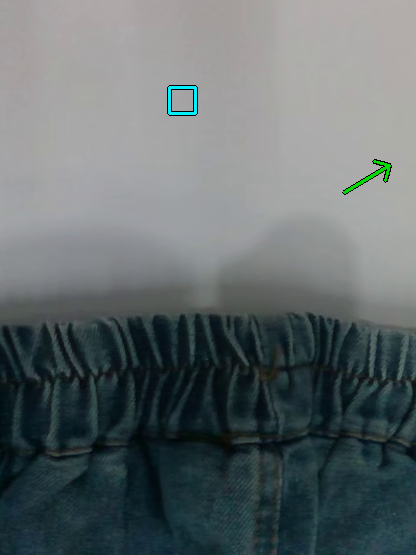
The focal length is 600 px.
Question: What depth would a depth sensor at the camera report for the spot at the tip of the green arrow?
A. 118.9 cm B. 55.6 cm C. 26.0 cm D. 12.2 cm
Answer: C. 26.0 cm

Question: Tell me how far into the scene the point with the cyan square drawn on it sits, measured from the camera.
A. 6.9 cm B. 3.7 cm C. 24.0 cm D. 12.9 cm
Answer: C. 24.0 cm

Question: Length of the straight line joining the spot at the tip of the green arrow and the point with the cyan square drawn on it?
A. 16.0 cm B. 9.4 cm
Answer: B. 9.4 cm

